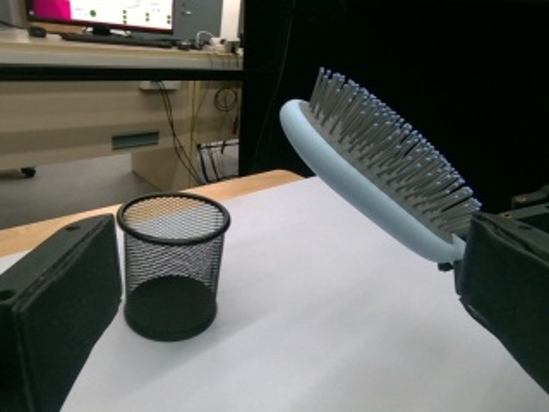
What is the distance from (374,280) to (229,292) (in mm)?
168

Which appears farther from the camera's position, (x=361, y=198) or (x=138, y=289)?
(x=138, y=289)

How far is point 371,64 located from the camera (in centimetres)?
140.6

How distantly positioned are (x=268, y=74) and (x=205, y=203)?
1.262 m

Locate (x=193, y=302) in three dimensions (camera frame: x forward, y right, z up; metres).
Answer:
(0.297, -0.066, -0.078)

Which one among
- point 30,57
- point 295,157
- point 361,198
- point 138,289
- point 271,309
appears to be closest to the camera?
point 361,198

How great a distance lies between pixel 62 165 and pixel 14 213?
0.614 m

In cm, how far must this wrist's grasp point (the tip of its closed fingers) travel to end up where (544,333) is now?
6.6

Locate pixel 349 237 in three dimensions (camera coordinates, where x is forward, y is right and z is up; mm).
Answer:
(510, 100, -43)

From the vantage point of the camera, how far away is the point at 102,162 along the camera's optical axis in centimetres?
219.9

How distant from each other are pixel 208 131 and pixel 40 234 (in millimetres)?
1394

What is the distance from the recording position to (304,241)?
0.487 metres

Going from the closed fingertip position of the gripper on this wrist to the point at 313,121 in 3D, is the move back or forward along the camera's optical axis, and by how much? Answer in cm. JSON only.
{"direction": "forward", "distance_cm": 6.2}

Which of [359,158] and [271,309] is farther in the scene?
[271,309]

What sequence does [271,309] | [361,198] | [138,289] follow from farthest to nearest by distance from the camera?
1. [271,309]
2. [138,289]
3. [361,198]

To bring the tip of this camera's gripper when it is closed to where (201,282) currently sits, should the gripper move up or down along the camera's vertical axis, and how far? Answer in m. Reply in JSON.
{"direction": "down", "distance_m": 0.053}

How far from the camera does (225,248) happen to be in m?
0.442

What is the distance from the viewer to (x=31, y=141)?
125.7cm

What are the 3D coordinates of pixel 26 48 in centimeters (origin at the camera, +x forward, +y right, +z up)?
(110.0, -77.1, 48.9)

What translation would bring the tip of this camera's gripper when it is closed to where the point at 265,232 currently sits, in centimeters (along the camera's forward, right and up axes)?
(37.7, -1.5, -2.7)

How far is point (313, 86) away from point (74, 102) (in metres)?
0.932

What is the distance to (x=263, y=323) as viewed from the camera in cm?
33.7

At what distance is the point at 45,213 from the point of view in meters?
1.580

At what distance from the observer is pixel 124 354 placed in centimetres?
28.2

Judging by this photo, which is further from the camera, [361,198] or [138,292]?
[138,292]

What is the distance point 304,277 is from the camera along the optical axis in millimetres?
413

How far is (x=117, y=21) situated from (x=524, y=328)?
1.858 m
